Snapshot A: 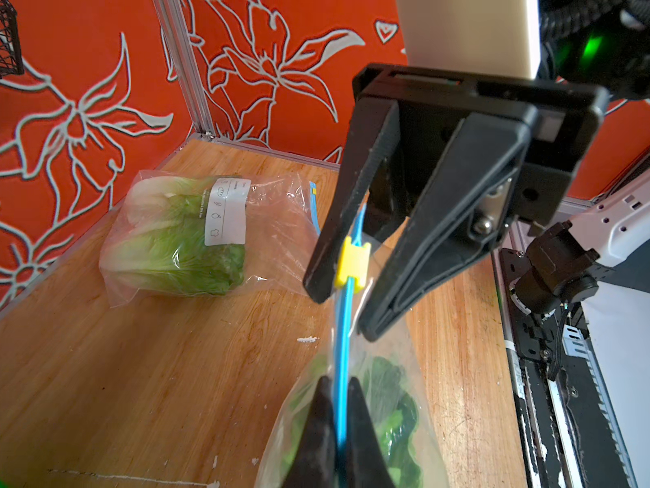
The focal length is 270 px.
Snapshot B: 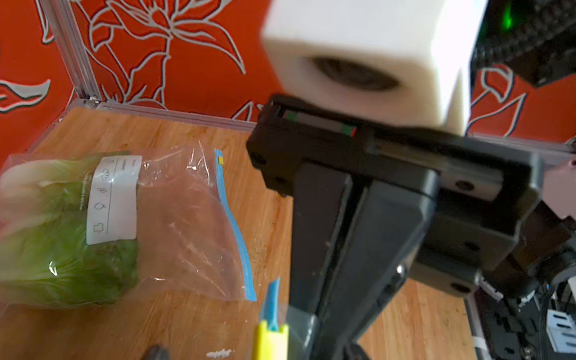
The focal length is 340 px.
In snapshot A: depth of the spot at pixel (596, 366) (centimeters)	39
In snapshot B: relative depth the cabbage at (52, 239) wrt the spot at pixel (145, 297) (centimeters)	-7
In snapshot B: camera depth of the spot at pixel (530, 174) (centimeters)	12
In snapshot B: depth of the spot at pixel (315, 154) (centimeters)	14
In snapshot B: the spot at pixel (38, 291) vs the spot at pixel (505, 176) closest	spot at pixel (505, 176)
